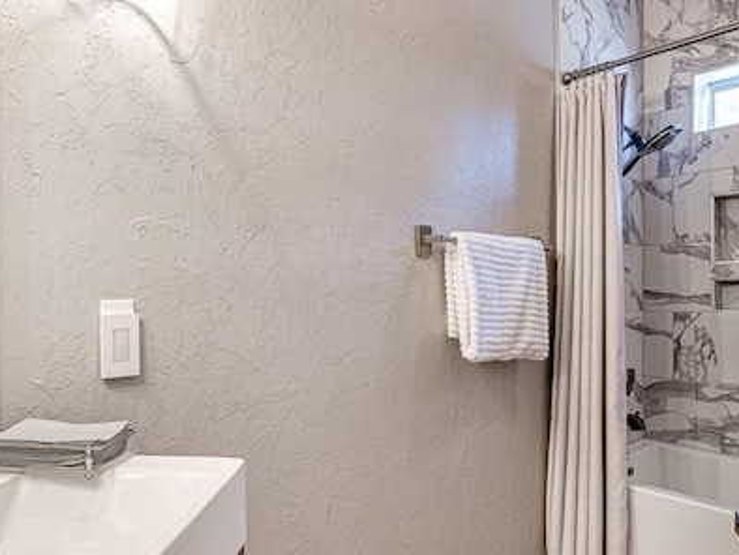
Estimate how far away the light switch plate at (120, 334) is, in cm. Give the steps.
Endpoints: (118, 299), (120, 379)
Actual size ≈ 16.3 cm
Size in pixels = √((120 - 118)² + (379 - 299)²) = 80 px
Focal length ≈ 570 px
Distance = focal length · actual size / size in pixels = 570 · 16.3 / 80 = 116.1 cm
